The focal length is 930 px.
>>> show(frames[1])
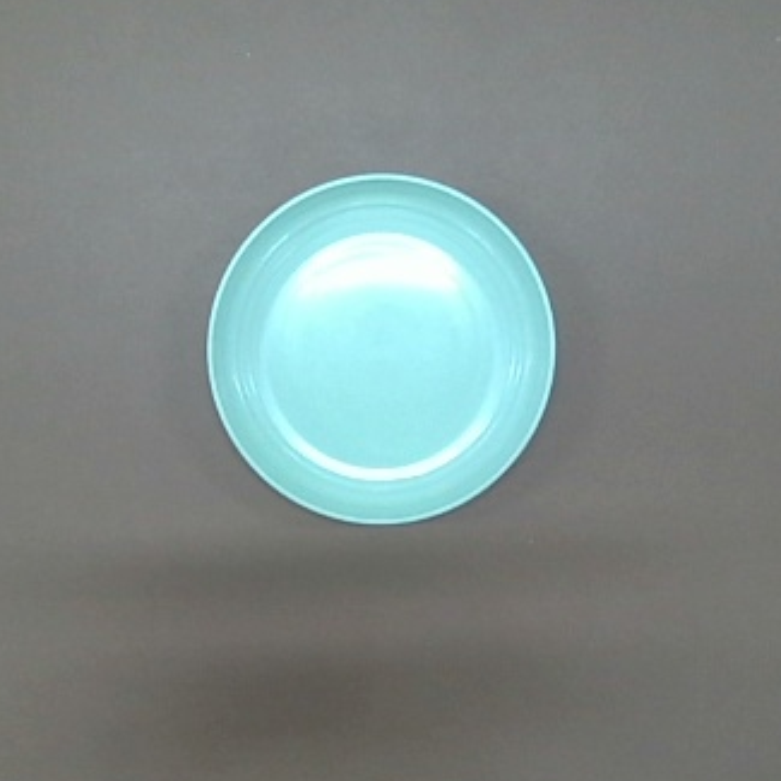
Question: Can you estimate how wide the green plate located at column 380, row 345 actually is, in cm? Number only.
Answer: 19.8

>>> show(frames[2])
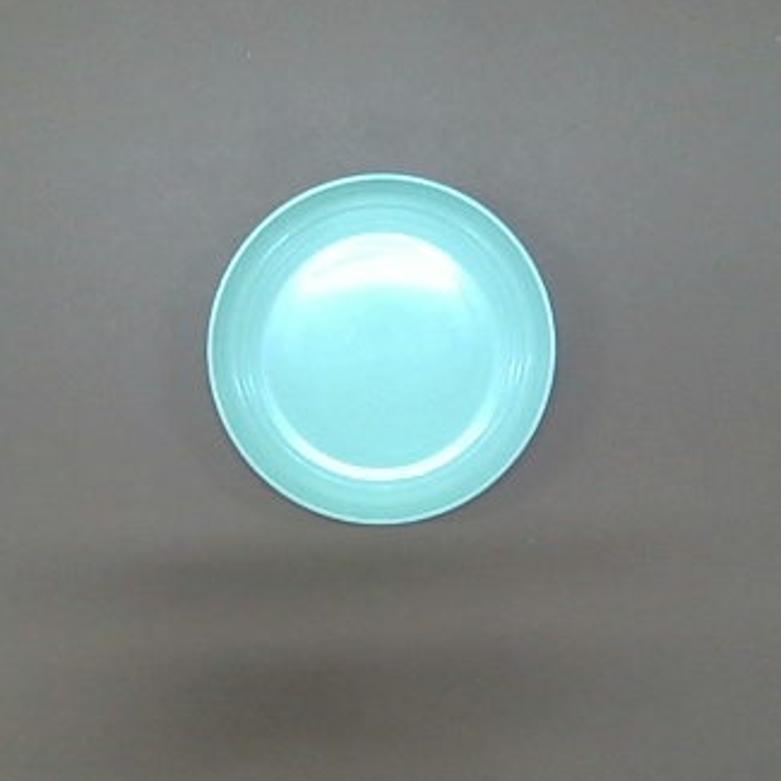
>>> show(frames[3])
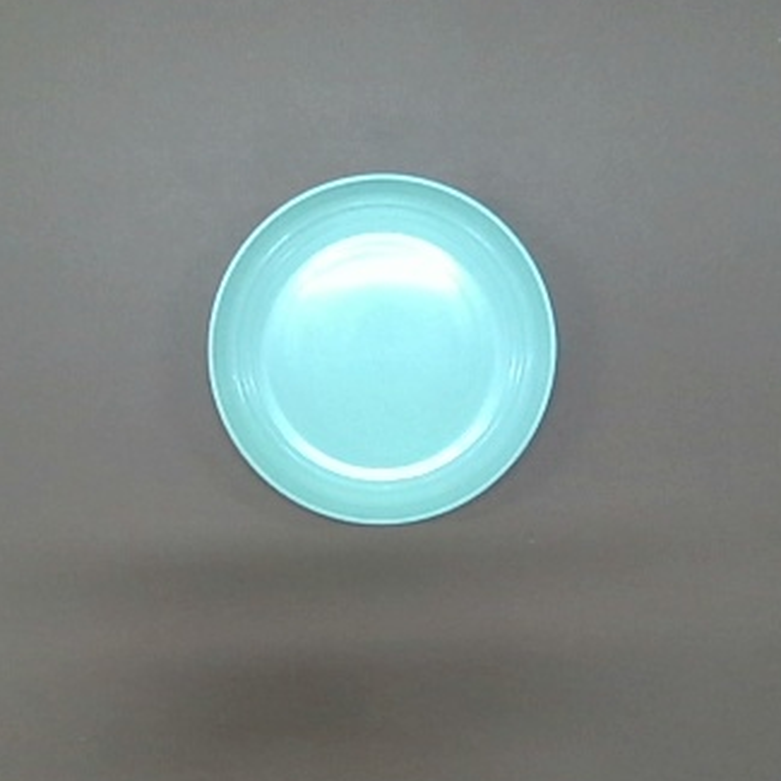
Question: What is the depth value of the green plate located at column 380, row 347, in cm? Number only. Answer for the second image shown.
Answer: 55.0

